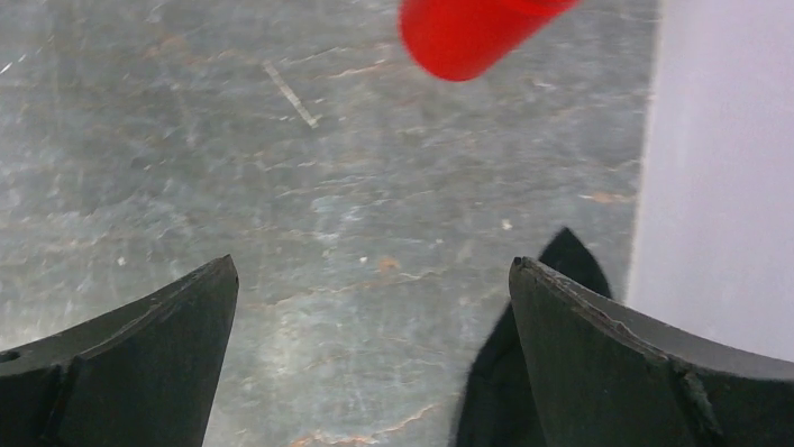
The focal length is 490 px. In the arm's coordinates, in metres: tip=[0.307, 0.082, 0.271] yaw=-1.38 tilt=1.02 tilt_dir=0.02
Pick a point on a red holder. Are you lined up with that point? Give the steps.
Red holder: pixel (469, 15)
Where the gripper would land if it went straight down: (288, 266)
Error right in the picture ≈ 0.119 m
Error up in the picture ≈ 0.186 m
Picture right, in the arm's axes = (cos(yaw), sin(yaw)) = (cos(-1.38), sin(-1.38)) = (0.190, -0.982)
Picture up, in the arm's axes = (-sin(yaw), cos(yaw)) = (0.982, 0.190)
Move = error right × picture right + error up × picture up = 0.119 × (0.190, -0.982) + 0.186 × (0.982, 0.190) = (0.205, -0.082) m
Target = tip + move = (0.307, 0.082) + (0.205, -0.082) = (0.512, 0.000) m
Distance to move = √(0.205² + (-0.082)²) = 0.221 m
Lined up (within 0.02 m)? 0.221 ≥ 0.02, so no
